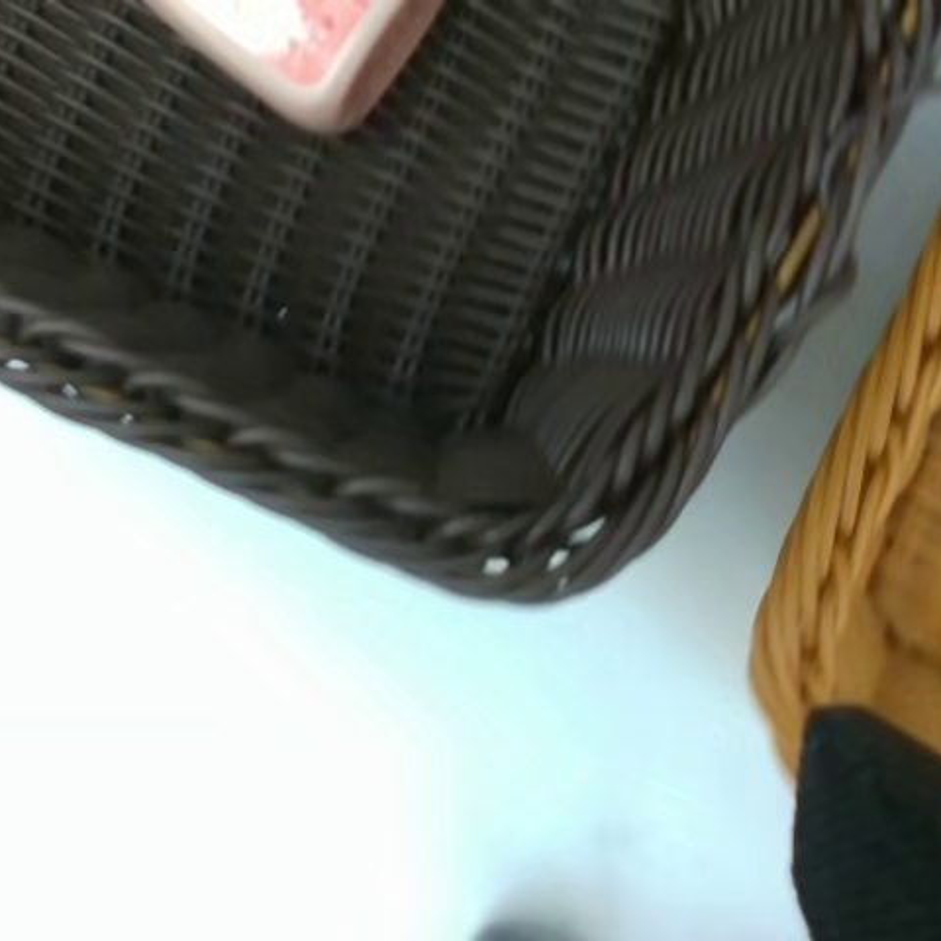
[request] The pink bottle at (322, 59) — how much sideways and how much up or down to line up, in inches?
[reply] left by 0.1, up by 2.2
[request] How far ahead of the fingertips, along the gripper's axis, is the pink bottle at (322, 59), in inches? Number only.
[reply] 6.8
